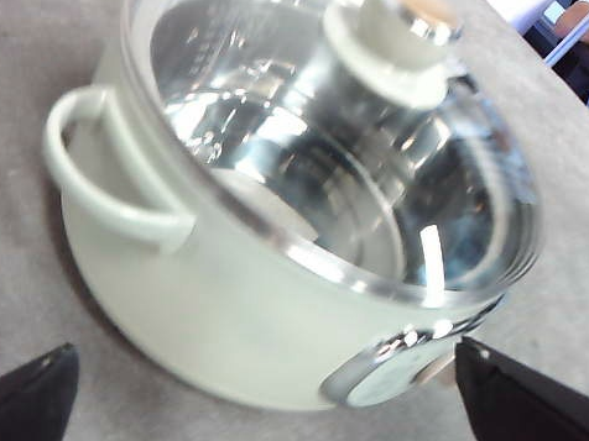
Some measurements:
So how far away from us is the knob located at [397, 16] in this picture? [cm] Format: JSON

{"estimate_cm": 24.6}

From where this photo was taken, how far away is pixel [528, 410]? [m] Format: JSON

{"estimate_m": 0.103}

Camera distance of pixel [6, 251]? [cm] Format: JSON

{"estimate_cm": 30.2}

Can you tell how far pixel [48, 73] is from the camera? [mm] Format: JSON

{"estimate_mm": 401}

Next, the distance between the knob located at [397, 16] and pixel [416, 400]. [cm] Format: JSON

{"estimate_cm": 25.1}

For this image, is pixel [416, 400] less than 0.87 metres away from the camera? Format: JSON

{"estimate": true}

